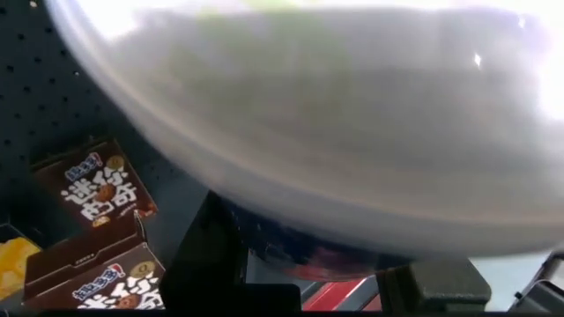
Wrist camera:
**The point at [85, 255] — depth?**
about 22cm

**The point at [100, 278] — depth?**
about 22cm

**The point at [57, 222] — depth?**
about 39cm

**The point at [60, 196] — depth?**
about 33cm

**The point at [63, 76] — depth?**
about 32cm

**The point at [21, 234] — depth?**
about 33cm

